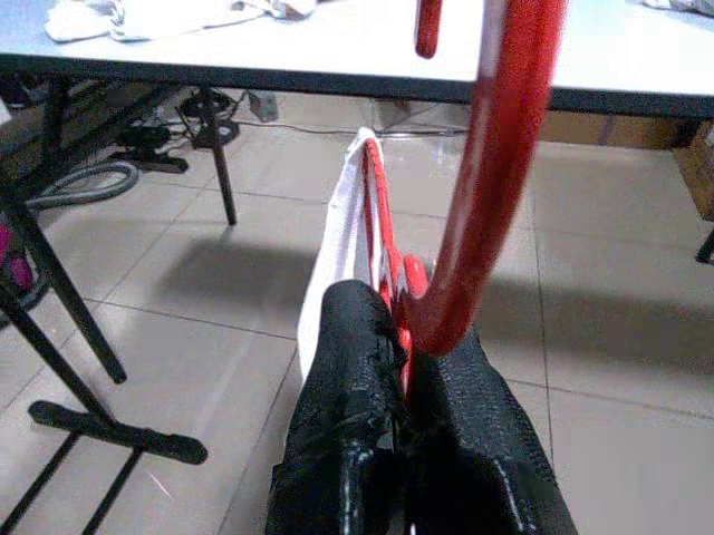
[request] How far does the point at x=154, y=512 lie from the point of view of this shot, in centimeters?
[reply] about 77.1 cm
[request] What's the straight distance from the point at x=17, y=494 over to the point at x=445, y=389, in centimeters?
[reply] about 103.3 cm
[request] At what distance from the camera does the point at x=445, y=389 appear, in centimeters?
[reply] about 6.2 cm
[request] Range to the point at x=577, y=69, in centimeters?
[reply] about 35.7 cm
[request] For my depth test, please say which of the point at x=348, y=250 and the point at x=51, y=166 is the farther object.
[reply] the point at x=51, y=166
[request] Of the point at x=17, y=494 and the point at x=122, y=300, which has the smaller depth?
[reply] the point at x=17, y=494
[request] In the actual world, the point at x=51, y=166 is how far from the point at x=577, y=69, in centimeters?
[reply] about 74.1 cm
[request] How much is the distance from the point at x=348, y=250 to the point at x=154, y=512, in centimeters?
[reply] about 82.9 cm
